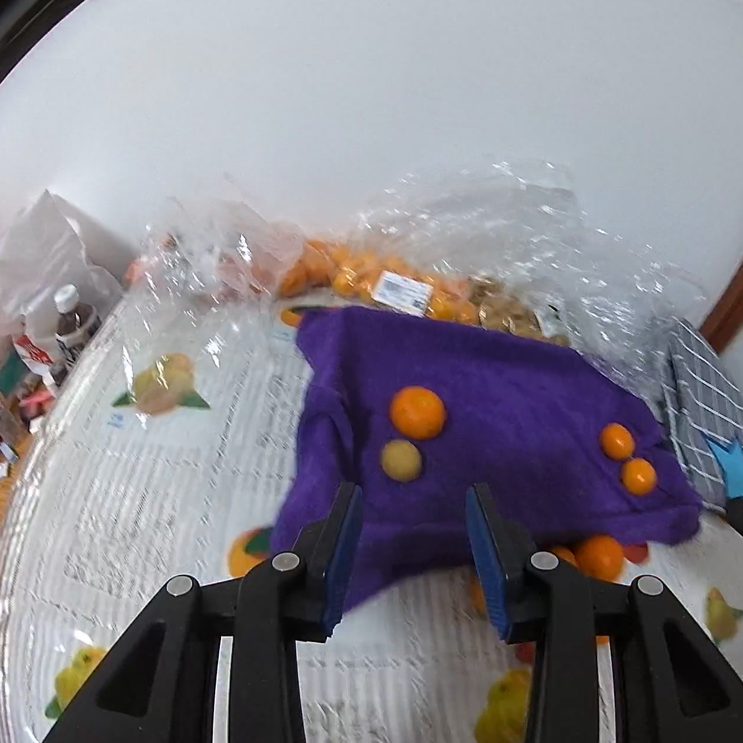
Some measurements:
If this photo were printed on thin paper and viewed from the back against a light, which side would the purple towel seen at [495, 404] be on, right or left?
Left
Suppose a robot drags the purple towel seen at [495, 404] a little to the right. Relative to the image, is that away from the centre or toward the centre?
Away from the centre
